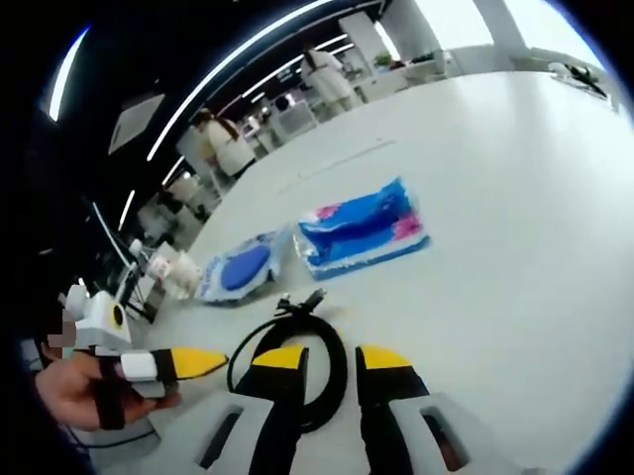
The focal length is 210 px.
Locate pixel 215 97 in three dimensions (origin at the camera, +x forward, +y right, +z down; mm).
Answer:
(2797, -2075, -2802)

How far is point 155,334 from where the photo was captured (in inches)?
15.03

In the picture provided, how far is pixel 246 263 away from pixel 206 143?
2.104 m

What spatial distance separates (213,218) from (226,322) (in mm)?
603

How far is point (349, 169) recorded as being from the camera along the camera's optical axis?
0.358 metres

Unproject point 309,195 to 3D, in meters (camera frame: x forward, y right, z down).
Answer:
(0.369, -0.029, -0.091)

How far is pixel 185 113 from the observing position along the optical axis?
297.2cm

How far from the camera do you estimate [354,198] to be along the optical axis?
0.285 meters

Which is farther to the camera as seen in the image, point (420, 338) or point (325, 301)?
point (325, 301)

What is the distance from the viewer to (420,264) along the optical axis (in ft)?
0.540

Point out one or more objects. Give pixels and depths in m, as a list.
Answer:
- lidded pouch (237, 270): 0.305 m
- blue packet (362, 227): 0.214 m

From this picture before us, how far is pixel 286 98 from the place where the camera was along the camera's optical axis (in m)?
2.314

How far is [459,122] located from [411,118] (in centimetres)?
13.8

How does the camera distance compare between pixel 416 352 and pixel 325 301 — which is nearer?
pixel 416 352

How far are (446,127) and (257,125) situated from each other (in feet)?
11.275

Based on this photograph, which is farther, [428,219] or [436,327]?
[428,219]

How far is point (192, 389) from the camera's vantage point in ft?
0.630

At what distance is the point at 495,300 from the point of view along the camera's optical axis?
4.26 inches
